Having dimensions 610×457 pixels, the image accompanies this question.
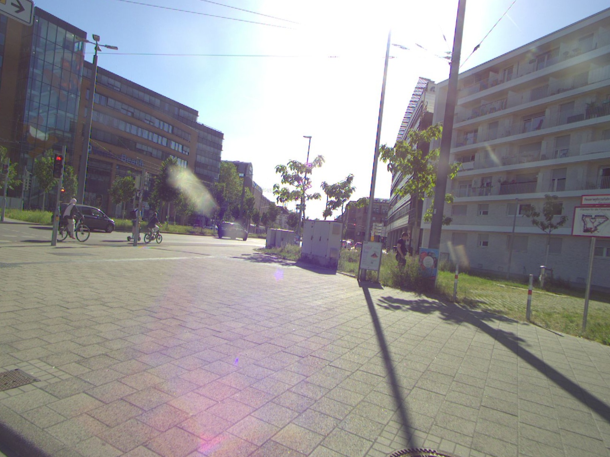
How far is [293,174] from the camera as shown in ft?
80.7

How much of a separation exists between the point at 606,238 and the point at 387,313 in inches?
175

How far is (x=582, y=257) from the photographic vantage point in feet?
110

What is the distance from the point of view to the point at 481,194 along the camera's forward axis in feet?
138

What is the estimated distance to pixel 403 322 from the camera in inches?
271

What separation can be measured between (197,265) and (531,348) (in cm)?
920

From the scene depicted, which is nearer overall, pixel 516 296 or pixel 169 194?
pixel 516 296

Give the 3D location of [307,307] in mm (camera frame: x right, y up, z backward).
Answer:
(37, -1410, -7268)

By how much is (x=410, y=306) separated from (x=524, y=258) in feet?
113

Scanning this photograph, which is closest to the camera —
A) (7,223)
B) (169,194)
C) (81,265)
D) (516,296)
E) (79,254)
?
(81,265)

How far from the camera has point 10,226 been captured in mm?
19783

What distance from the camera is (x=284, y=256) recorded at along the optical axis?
791 inches

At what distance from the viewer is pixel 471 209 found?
4389cm

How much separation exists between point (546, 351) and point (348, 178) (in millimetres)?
26281

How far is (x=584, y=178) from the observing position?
1308 inches

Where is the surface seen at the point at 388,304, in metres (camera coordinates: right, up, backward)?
(1.83, -1.61, -8.83)

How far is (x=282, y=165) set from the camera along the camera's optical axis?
24153 millimetres

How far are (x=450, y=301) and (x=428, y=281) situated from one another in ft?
5.16

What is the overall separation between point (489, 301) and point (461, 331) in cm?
517

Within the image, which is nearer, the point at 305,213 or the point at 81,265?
the point at 81,265

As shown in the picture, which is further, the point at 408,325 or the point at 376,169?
the point at 376,169

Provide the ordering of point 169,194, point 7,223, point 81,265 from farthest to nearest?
point 169,194 → point 7,223 → point 81,265

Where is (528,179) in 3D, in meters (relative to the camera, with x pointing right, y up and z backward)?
(20.97, 4.42, -38.85)
